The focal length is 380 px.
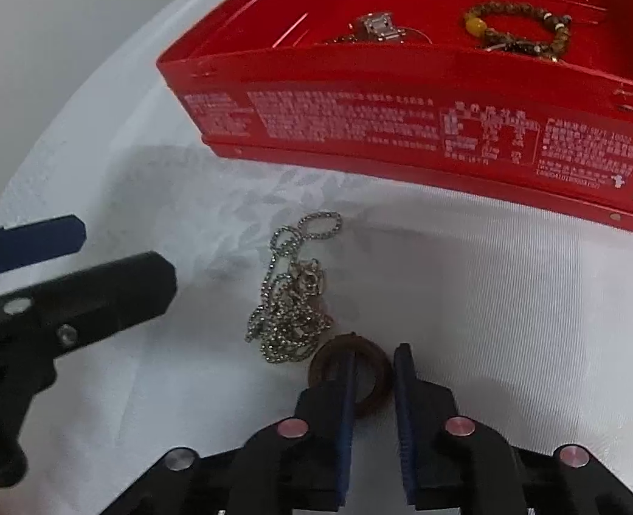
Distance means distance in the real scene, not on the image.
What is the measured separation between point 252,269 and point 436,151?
0.09 meters

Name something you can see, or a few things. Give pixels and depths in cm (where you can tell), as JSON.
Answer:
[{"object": "brown wooden ring", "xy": [352, 375]}, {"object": "red tin", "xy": [435, 131], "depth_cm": 12.2}, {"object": "silver ball chain", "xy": [291, 299]}, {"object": "white patterned tablecloth", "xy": [586, 332], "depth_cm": 10.2}]

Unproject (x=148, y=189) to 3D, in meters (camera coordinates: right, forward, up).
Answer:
(-0.107, 0.217, 0.042)

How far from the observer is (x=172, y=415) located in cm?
13.9

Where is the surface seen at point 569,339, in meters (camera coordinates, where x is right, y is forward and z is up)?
(0.085, 0.103, -0.028)

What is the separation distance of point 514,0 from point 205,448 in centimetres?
34.9

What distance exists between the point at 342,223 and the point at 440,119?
0.198 feet

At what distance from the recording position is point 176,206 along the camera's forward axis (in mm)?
199

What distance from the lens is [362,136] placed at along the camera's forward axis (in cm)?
14.1

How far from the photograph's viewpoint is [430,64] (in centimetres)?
9.8

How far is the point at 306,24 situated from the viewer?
0.830 feet

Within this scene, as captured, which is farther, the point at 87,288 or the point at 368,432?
the point at 368,432

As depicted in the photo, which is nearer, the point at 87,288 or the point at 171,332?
the point at 87,288

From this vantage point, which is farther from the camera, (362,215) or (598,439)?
(362,215)

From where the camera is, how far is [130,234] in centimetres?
20.2

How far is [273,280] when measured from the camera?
15.3cm

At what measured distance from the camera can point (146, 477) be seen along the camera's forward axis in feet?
0.20

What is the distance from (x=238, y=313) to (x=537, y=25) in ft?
0.86
